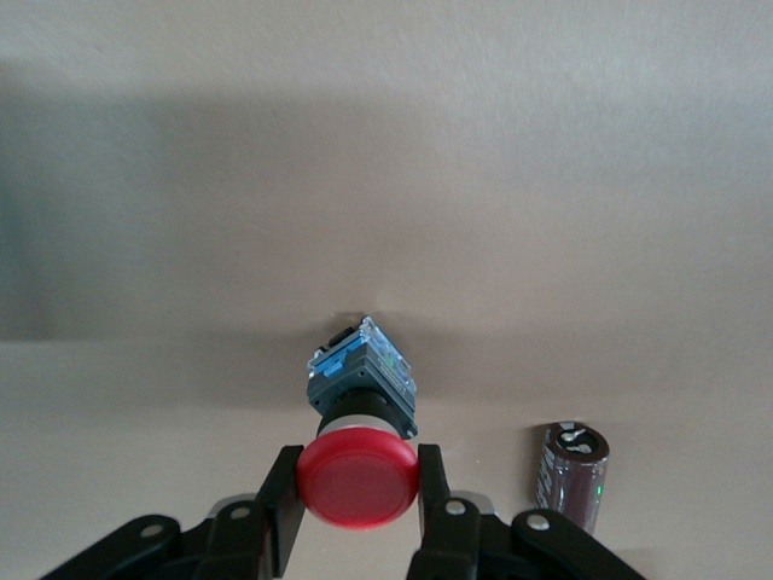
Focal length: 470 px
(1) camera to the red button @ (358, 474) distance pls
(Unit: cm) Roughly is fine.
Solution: 14 cm or so.
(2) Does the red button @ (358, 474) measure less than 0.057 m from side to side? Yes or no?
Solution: yes
